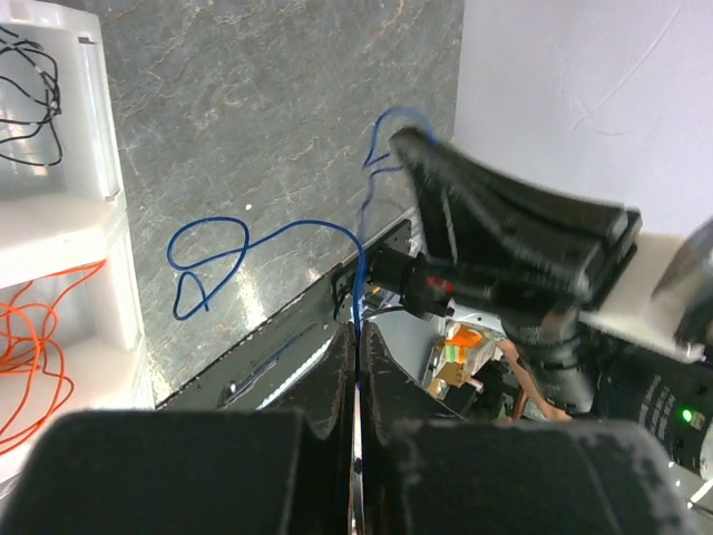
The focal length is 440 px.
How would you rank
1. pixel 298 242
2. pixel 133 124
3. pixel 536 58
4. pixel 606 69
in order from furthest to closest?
1. pixel 536 58
2. pixel 606 69
3. pixel 298 242
4. pixel 133 124

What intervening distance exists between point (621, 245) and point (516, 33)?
1.946 feet

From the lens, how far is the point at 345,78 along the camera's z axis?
0.495 meters

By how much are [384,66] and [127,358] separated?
44.0cm

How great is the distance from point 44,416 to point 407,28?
0.619m

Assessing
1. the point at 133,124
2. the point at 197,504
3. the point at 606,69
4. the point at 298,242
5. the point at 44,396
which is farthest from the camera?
the point at 606,69

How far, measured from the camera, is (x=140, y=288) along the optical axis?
1.227 ft

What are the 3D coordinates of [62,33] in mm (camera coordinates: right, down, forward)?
(-162, -127, 234)

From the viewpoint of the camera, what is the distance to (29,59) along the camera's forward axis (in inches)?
9.73

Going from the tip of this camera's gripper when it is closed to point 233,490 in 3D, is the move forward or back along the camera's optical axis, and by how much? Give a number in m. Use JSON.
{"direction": "back", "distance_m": 0.118}

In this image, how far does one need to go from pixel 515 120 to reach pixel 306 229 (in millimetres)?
443

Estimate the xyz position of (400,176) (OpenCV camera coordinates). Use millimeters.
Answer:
(57, -142, 674)

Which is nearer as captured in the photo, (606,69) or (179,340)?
(179,340)

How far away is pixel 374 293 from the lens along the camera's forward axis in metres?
0.730

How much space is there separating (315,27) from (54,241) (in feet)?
1.066

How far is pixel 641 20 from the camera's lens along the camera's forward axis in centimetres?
58.1

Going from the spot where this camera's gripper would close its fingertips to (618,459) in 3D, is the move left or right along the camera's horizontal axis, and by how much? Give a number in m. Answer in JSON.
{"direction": "right", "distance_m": 0.021}

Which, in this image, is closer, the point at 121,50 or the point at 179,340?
the point at 121,50

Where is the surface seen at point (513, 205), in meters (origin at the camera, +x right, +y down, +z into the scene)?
(0.077, -0.032, 0.225)

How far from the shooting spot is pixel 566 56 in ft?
2.138

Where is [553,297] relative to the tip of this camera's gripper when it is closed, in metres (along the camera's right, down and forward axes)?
(0.095, -0.006, 0.063)

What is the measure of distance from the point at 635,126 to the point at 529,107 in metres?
0.160

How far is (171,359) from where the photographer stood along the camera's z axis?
0.427m

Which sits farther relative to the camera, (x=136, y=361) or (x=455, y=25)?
(x=455, y=25)

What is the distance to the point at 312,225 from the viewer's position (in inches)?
21.20

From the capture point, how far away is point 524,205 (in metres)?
0.222

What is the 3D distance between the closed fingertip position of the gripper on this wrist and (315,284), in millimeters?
438
